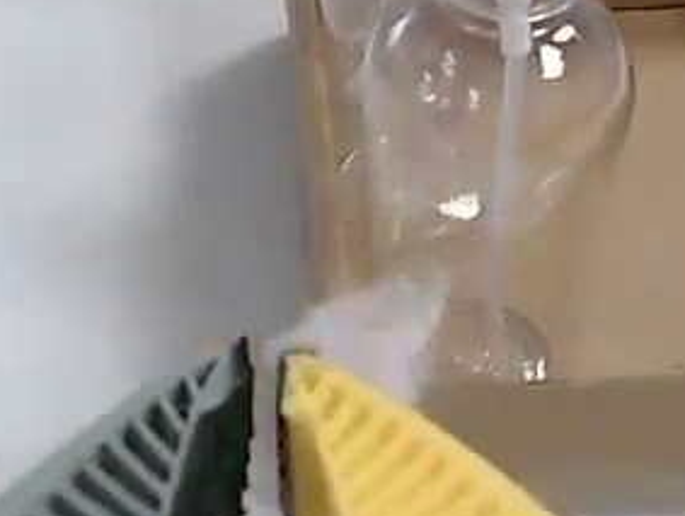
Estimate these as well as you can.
Along the viewing direction, how far away is pixel (20,391)? Measure in cm. Answer: about 24.8 cm
From the camera, how far is pixel (35,81)? Measure in cm. Answer: about 30.4 cm
Report the point-to-point distance between pixel (180,289) and pixel (20,391). Measure in cm. Answer: about 4.5 cm
depth of pixel (105,287)
Measure in cm. Answer: about 26.7 cm
